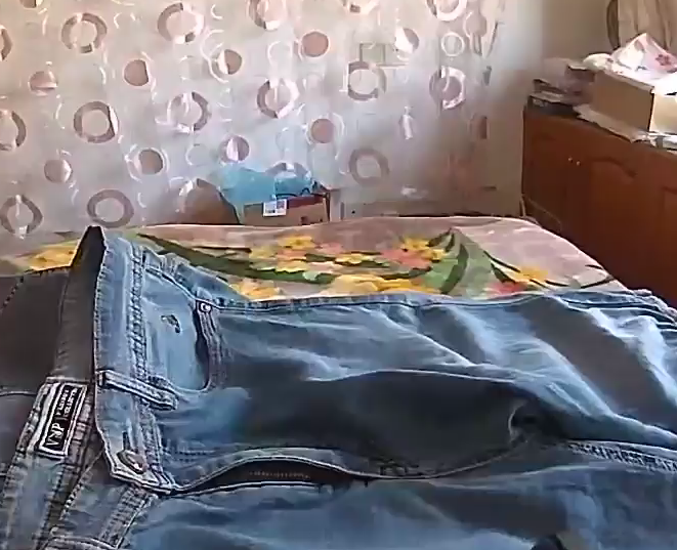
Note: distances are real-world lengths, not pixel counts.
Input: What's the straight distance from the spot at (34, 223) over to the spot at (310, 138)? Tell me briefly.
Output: approx 994 mm
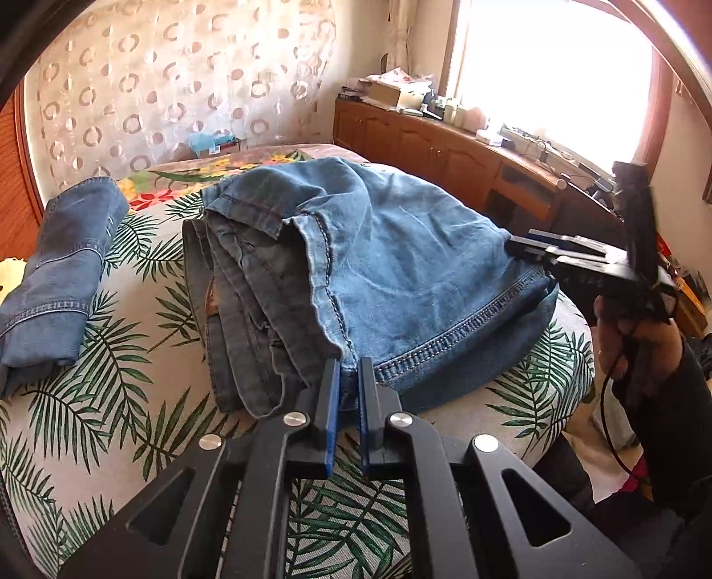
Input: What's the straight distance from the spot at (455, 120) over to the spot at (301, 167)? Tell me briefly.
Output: approx 1695 mm
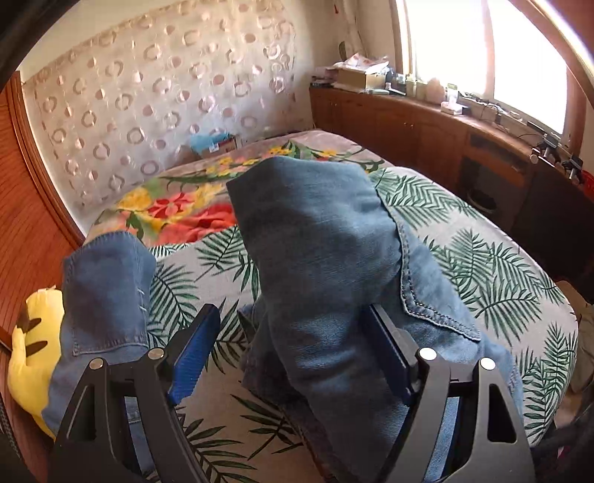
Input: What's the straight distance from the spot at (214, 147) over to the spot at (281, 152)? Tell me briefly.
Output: approx 706 mm
